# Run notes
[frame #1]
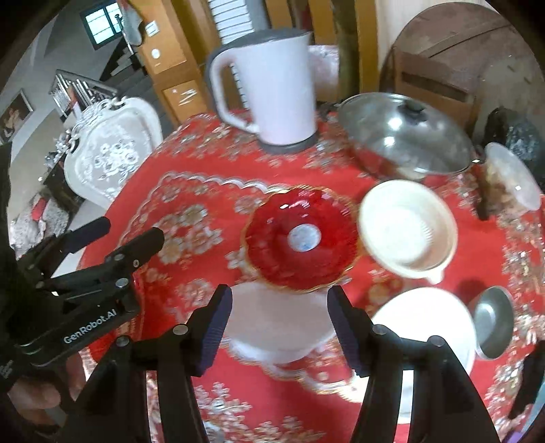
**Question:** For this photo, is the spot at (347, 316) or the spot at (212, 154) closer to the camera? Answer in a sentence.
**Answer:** The spot at (347, 316) is closest.

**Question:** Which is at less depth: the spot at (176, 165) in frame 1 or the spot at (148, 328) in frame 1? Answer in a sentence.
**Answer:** The spot at (148, 328) in frame 1 is nearer the lens.

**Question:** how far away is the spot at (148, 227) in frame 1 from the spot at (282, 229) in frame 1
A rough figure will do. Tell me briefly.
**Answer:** Around 29 centimetres.

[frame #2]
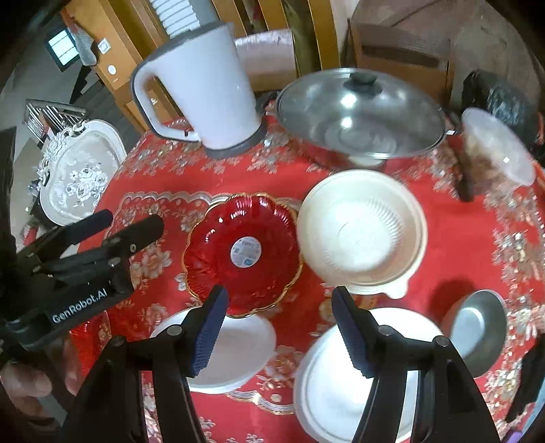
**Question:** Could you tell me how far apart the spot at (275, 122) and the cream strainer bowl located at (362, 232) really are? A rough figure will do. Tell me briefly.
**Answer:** About 30 centimetres, straight-line.

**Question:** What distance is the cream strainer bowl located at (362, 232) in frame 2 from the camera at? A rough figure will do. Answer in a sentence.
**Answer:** The depth is 25 centimetres.

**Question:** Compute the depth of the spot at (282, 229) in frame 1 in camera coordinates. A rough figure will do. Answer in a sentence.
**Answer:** The spot at (282, 229) in frame 1 sits about 32 centimetres away.

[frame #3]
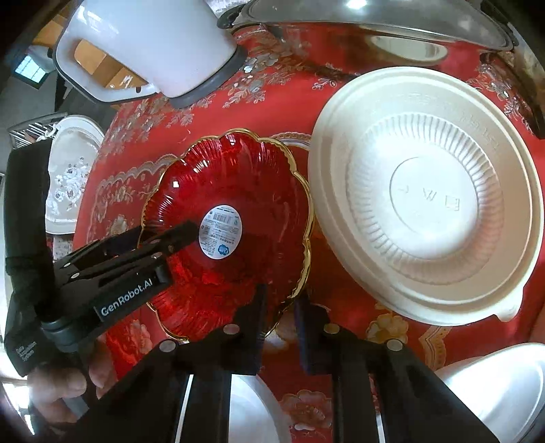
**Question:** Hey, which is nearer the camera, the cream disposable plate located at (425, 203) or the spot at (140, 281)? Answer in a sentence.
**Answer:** I'd say the spot at (140, 281).

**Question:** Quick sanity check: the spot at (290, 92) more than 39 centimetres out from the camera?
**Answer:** No.

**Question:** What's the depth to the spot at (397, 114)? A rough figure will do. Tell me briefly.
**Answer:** Close to 11 centimetres.

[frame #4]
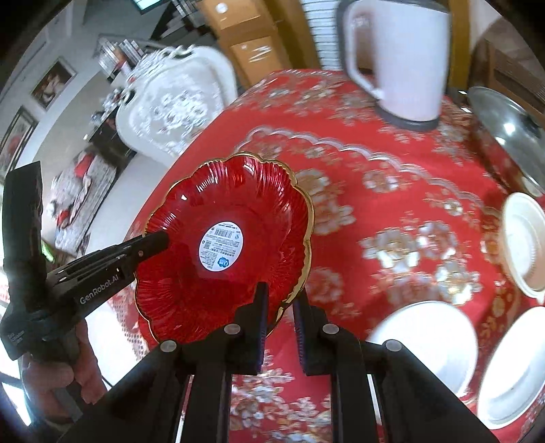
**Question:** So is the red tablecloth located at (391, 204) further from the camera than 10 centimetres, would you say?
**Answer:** Yes.

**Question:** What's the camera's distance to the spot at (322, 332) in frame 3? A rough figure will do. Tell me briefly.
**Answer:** Approximately 8 centimetres.

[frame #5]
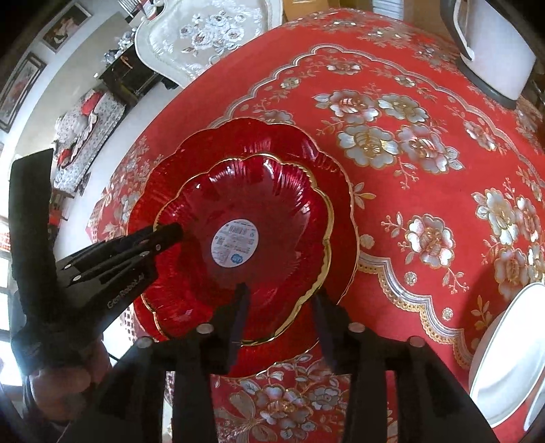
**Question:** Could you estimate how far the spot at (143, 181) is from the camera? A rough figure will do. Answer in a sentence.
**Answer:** The camera is 26 centimetres from the spot at (143, 181).

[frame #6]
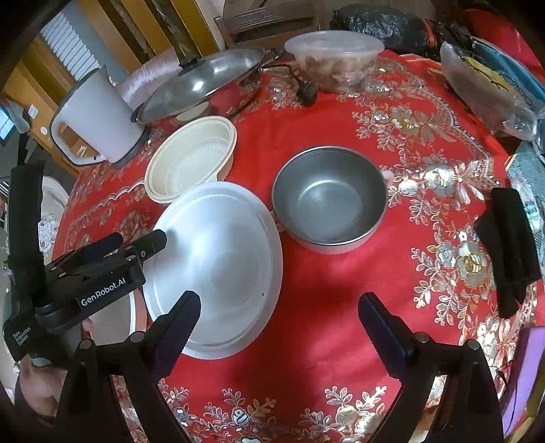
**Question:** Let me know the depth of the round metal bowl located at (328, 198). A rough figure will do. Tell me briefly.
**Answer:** Approximately 21 centimetres.

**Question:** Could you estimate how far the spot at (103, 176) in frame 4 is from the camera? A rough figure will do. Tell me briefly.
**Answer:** Estimated at 224 centimetres.

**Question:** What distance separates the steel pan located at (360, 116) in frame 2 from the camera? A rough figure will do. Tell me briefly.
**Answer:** Around 32 centimetres.

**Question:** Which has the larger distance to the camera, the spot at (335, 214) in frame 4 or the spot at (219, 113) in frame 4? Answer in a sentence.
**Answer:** My answer is the spot at (219, 113) in frame 4.

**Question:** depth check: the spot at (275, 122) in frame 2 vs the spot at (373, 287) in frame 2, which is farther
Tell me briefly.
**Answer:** Farther: the spot at (275, 122) in frame 2

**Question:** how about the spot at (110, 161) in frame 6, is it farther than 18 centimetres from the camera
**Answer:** Yes.

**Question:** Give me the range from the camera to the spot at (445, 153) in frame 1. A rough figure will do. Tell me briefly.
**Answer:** Close to 29 centimetres.

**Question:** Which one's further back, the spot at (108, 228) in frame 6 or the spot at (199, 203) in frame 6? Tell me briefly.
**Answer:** The spot at (108, 228) in frame 6.

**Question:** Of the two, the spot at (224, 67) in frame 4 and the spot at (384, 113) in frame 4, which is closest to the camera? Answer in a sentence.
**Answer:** The spot at (384, 113) in frame 4 is closer.

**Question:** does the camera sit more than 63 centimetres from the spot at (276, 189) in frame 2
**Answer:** No.

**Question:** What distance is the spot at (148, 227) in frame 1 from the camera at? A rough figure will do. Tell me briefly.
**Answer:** Estimated at 39 centimetres.

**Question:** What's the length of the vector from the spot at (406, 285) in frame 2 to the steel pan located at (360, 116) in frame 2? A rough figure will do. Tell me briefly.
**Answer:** Around 31 centimetres.

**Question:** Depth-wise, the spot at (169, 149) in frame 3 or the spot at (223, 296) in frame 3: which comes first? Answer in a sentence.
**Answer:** The spot at (223, 296) in frame 3 is in front.

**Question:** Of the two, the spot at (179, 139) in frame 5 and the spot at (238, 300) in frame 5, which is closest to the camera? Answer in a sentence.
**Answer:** The spot at (238, 300) in frame 5 is nearer.

